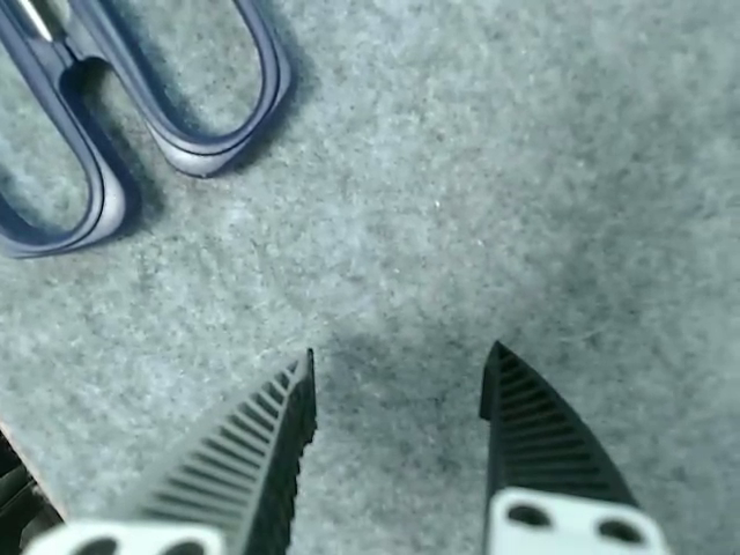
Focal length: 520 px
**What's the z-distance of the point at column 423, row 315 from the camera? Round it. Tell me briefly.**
The point at column 423, row 315 is at a depth of 0.12 m.

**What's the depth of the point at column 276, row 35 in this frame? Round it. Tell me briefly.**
Along the camera's viewing axis, the point at column 276, row 35 is 0.10 m out.

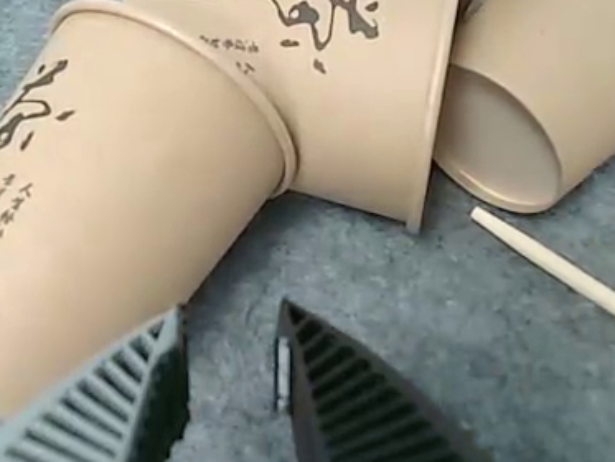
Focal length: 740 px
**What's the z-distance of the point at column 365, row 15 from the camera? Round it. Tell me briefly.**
The point at column 365, row 15 is at a depth of 0.17 m.

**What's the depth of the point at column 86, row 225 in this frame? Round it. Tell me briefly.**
Along the camera's viewing axis, the point at column 86, row 225 is 0.14 m out.

